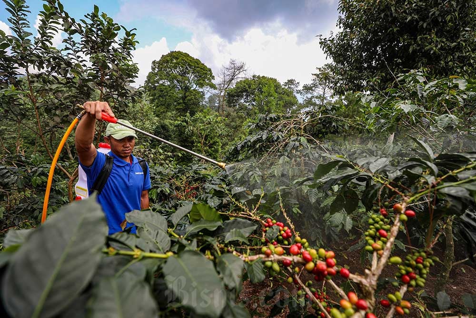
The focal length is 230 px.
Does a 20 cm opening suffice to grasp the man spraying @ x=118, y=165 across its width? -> nope
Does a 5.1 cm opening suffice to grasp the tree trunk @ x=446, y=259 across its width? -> nope
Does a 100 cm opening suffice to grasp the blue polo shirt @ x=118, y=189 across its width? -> yep
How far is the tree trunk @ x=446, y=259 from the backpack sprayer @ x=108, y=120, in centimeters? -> That's roughly 254 cm.
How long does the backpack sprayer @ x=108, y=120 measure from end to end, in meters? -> 1.16 m end to end.
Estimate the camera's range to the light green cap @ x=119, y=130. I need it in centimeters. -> Looks like 173 cm.
